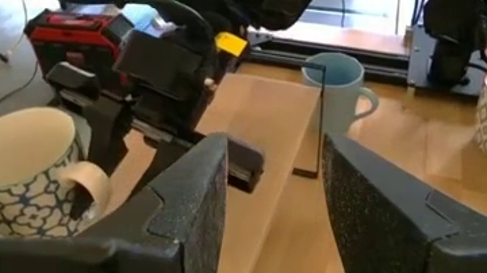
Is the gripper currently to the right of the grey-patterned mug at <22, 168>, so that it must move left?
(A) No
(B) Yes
B
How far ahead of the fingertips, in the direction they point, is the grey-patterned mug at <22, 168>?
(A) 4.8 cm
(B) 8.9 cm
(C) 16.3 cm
C
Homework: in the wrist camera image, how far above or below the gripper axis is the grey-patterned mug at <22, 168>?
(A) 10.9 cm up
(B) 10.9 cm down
B
